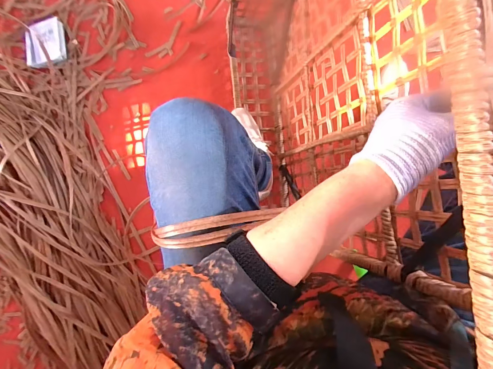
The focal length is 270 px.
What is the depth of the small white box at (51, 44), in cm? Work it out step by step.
Opposite edges: (46, 18), (46, 67)
Real span ≈ 14.9 cm
Apparent span = 67 - 18 = 49 px
Distance from the camera = focal length · real span / apparent span = 270 · 14.9 / 49 = 82.1 cm
